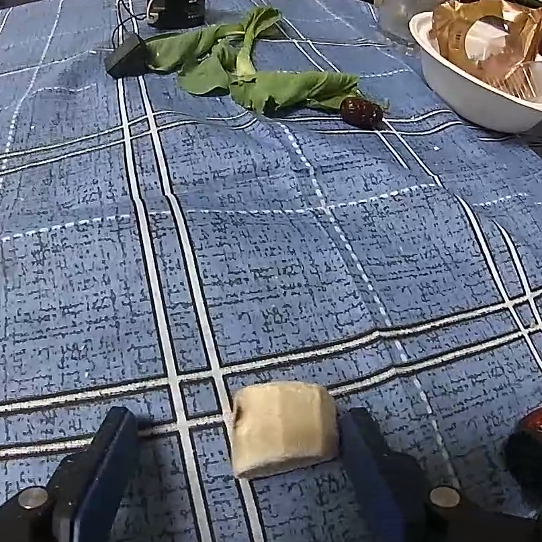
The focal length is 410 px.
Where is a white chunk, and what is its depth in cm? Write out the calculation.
Position in the image: (283, 423)
Opposite edges: (232, 432), (336, 424)
Span in the image = sqrt((336 - 232)^2 + (432 - 424)^2) = 104 px
True span ≈ 2.8 cm
Depth = focal length * true span / span in the image = 410 * 2.8 / 104 = 11.0 cm
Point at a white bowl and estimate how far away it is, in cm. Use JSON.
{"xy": [489, 107], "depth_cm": 23.7}
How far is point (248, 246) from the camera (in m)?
0.165
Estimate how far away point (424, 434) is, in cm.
12.8
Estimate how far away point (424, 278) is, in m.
0.170
